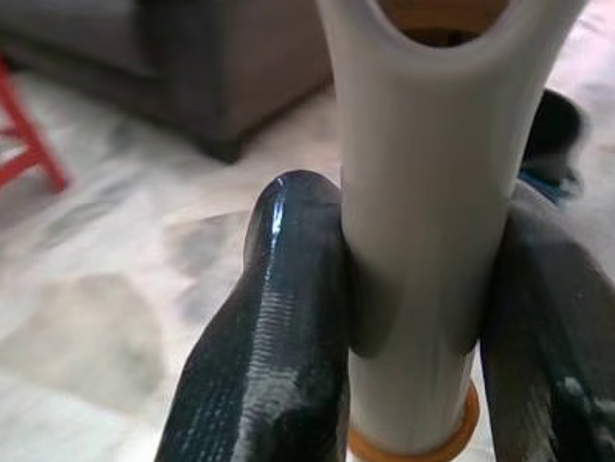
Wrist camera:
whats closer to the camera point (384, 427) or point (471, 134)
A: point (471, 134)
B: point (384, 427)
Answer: A
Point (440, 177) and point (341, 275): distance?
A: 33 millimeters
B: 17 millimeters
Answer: B
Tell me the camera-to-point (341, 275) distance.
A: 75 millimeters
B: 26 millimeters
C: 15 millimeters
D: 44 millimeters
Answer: A
